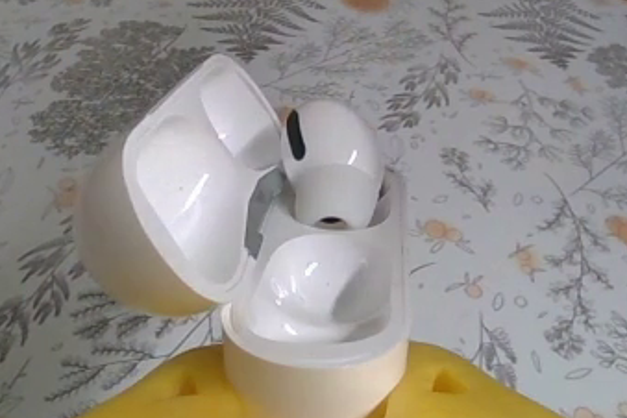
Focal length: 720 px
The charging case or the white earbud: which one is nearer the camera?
charging case

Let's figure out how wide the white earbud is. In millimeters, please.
14

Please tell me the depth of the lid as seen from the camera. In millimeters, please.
79

